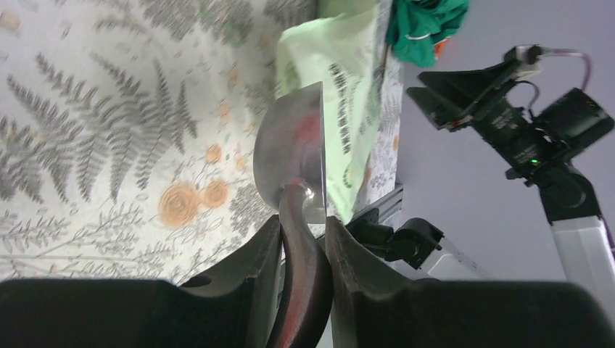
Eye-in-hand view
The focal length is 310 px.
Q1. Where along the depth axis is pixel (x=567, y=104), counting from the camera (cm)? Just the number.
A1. 38.3

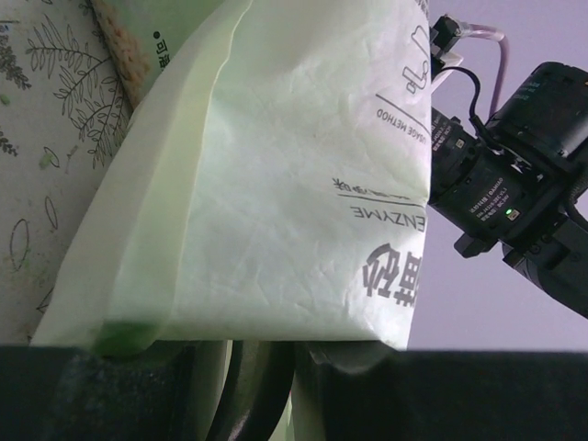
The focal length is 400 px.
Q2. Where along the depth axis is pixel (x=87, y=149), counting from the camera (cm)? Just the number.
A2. 11.6

